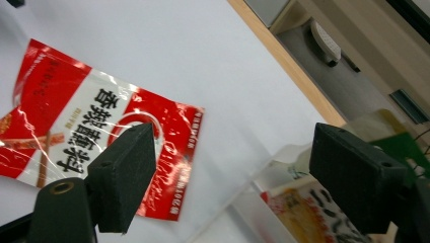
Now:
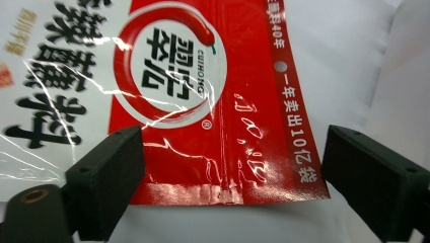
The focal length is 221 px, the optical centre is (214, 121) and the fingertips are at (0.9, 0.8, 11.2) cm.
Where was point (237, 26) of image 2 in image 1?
[173, 132]
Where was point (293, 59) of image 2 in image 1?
[193, 156]
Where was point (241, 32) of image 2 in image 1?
[174, 135]
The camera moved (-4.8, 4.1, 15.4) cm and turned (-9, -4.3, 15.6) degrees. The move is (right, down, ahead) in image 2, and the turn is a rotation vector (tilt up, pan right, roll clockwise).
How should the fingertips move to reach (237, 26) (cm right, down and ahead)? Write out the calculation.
Match in image 1: (173, 132)
Lens distortion: small
With the camera's turn undone = (173, 132) rotated by (9, 4.3, -15.6) degrees = (189, 106)
Parallax in y = 106 − 26 = 80 px
Pixels from centre = 106 − 121 = -15 px
Depth = (focal length × move down − pixels from centre × move ahead) / parallax = (221 × 4.1 − (-15) × 15.4) / 80 = (906.1 − (-231)) / 80 = 1137.1 / 80 = 14.2 cm
Right of the camera = (x − centre x) × depth / focal length = (237 − 214) × 14.2 / 221 = 1.5 cm
Down from the camera = (y − centre y) × depth / focal length = (26 − 121) × 14.2 / 221 = -6.1 cm
From the fingertips = (right, down, depth) − fingertips = (1.5, -6.1, 14.2) − (0.9, 0.8, 11.2) = (0.6, -6.9, 3.0) cm
Would the fingertips close on that exact spot? no
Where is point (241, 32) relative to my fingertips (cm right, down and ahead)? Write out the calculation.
Match in image 1: (174, 135)
Lens distortion: small
With the camera's turn undone = (174, 135) rotated by (9, 4.3, -15.6) degrees = (191, 109)
Parallax in y = 109 − 32 = 77 px
Pixels from centre = 109 − 121 = -12 px
Depth = (focal length × move down − pixels from centre × move ahead) / parallax = (221 × 4.1 − (-12) × 15.4) / 77 = (906.1 − (-184.8)) / 77 = 1090.9 / 77 = 14.2 cm
Right of the camera = (x − centre x) × depth / focal length = (241 − 214) × 14.2 / 221 = 1.7 cm
Down from the camera = (y − centre y) × depth / focal length = (32 − 121) × 14.2 / 221 = -5.7 cm
From the fingertips = (right, down, depth) − fingertips = (1.7, -5.7, 14.2) − (0.9, 0.8, 11.2) = (0.8, -6.5, 3.0) cm
Would the fingertips close on that exact spot? no
